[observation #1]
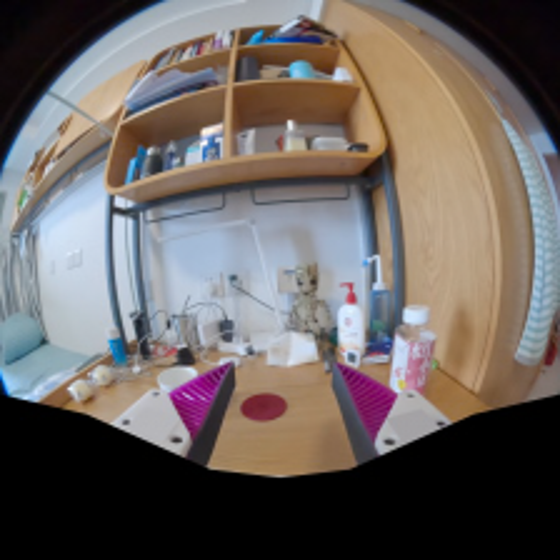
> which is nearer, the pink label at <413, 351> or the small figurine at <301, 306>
I'd say the pink label.
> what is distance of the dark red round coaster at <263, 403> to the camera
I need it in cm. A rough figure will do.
I'd say 37 cm.
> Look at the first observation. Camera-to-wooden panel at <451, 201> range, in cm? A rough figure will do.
31 cm or so.
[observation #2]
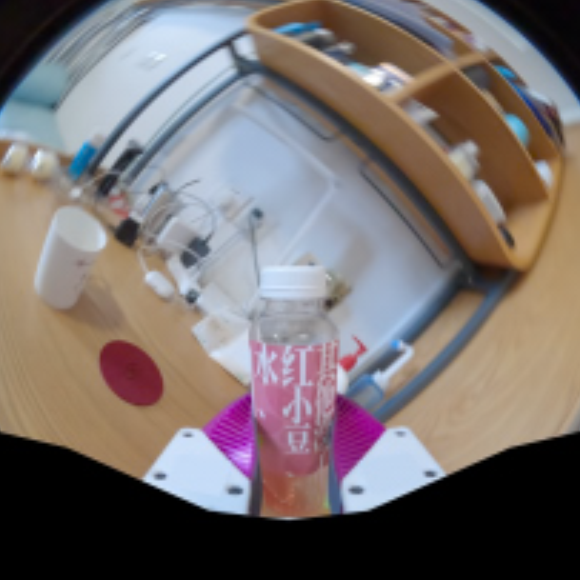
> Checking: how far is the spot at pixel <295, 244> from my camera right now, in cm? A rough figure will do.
The depth is 52 cm.
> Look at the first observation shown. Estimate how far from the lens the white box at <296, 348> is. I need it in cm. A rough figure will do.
I'd say 53 cm.
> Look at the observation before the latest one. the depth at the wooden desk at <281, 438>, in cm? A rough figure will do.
It's roughly 27 cm from the lens.
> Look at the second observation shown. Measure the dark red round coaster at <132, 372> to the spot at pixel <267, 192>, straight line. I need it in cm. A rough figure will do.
Looks like 49 cm.
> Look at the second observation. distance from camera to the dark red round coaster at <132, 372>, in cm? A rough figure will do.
About 23 cm.
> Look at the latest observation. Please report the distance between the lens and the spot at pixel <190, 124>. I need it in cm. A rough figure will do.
The spot at pixel <190, 124> sits about 55 cm away.
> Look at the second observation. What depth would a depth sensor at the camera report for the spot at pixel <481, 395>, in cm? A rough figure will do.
Close to 28 cm.
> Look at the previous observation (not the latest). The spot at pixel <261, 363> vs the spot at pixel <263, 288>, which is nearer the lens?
The spot at pixel <261, 363> sits closer.
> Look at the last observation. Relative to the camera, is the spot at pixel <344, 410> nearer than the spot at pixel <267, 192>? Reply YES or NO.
YES.
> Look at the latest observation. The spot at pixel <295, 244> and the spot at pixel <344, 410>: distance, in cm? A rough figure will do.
They're about 44 cm apart.
